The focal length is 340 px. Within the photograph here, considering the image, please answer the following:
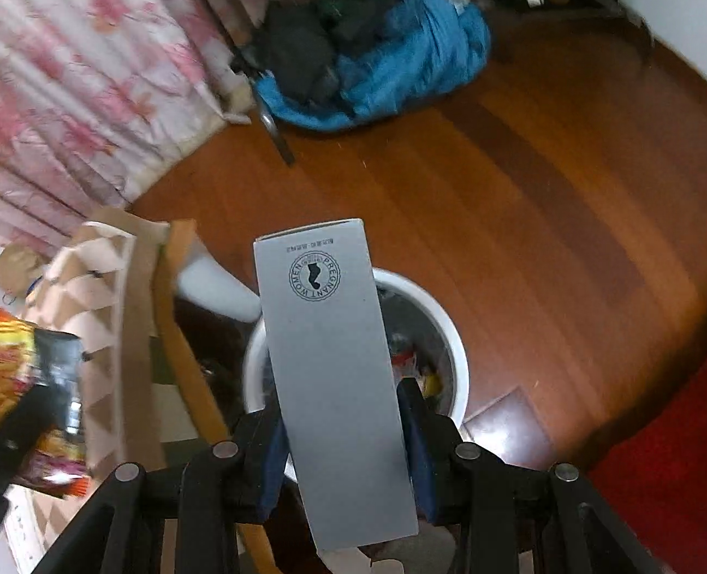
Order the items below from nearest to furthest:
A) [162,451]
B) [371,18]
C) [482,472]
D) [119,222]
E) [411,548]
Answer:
[482,472] < [162,451] < [119,222] < [411,548] < [371,18]

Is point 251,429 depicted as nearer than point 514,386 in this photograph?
Yes

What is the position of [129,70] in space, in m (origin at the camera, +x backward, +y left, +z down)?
(-0.677, 0.656, -0.653)

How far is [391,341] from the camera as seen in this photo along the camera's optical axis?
51.2cm

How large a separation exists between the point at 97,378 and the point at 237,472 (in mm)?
282

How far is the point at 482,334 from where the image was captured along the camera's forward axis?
1.853 feet

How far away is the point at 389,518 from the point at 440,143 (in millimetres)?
765

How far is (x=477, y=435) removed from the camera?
1.674 feet

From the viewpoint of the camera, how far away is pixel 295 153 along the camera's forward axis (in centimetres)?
82.5

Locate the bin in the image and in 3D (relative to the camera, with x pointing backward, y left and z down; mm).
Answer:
[458, 356], at (-312, -102, 66)

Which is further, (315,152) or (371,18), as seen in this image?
(315,152)

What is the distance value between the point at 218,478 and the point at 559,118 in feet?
3.048

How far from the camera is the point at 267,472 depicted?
0.249 feet

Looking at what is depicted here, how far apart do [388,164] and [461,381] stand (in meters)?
0.566

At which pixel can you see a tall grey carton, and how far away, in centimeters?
(335, 366), 10.3 centimeters

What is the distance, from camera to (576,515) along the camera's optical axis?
4.9 cm

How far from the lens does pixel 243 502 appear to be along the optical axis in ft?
0.206

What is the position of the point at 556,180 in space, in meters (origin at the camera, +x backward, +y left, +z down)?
(-0.609, -0.440, -0.235)

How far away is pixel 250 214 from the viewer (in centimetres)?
80.1
